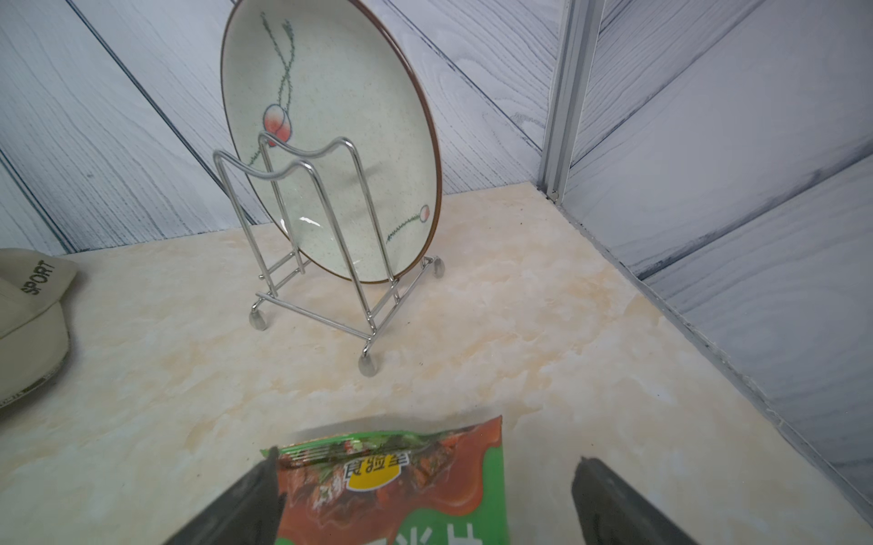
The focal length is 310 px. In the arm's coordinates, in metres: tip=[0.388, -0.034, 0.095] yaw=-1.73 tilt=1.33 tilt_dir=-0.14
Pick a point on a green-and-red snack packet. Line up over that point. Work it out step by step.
Green-and-red snack packet: pixel (393, 485)
Going straight down, the gripper lands at: (437, 504)
Error right in the picture ≈ -0.019 m
Error up in the picture ≈ 0.008 m
Picture right, in the arm's axes = (cos(yaw), sin(yaw)) = (cos(-1.73), sin(-1.73)) = (-0.159, -0.987)
Picture up, in the arm's axes = (-sin(yaw), cos(yaw)) = (0.987, -0.159)
Move = error right * picture right + error up * picture up = -0.019 * (-0.159, -0.987) + 0.008 * (0.987, -0.159) = (0.011, 0.017) m
Target = tip + move = (0.388, -0.034) + (0.011, 0.017) = (0.399, -0.017) m
Distance to move = sqrt(0.011^2 + 0.017^2) = 0.02025 m
Lined up before moving (within 0.02 m)? 0.02025 >= 0.02, so no
